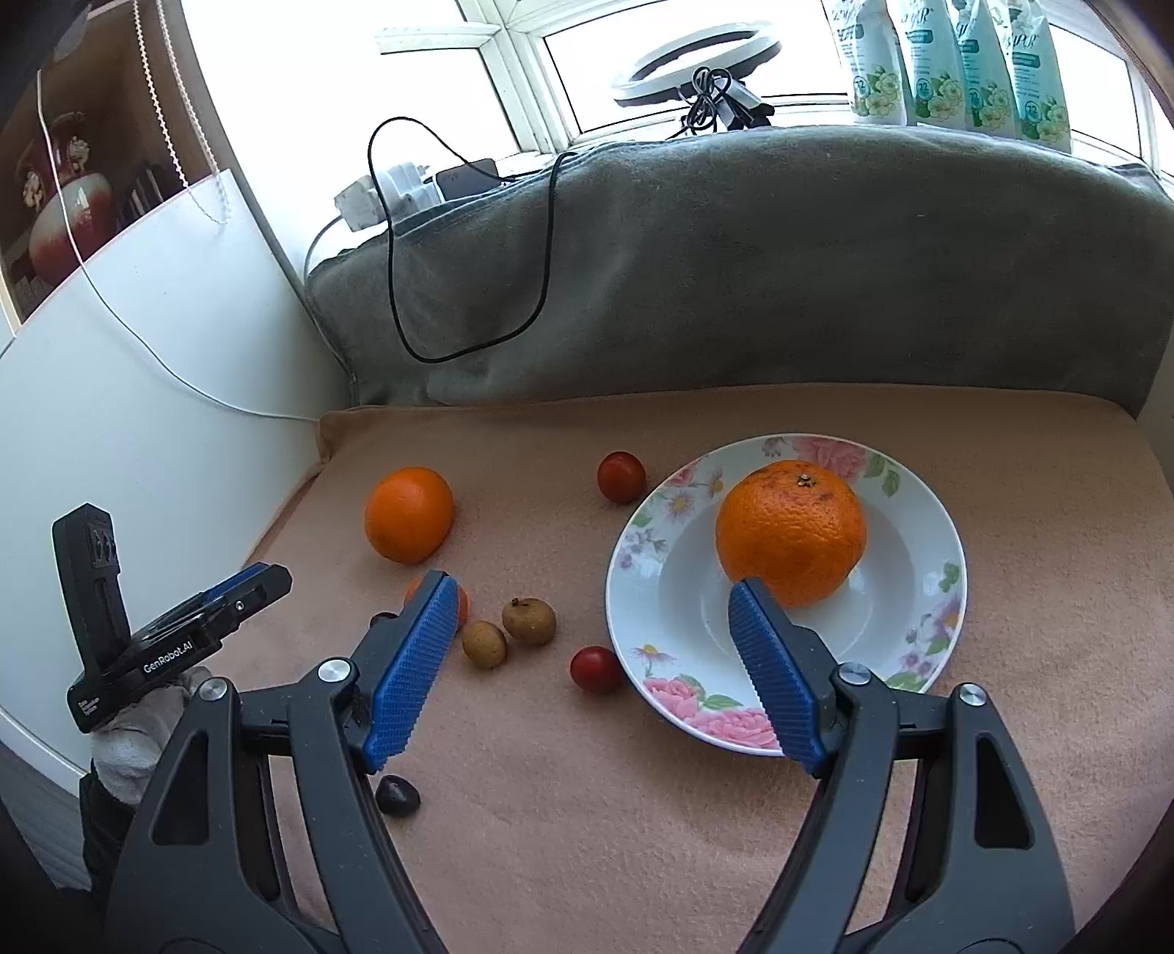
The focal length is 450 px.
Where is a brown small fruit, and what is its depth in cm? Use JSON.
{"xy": [527, 621], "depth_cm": 22.9}
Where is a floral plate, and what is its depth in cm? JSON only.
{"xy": [894, 617], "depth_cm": 16.8}
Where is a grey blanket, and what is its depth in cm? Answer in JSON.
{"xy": [817, 253], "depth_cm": 21.9}
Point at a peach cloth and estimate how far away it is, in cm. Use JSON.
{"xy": [572, 823], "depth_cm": 15.7}
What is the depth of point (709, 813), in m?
0.144
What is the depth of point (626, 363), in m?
0.313
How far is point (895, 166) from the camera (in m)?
0.164
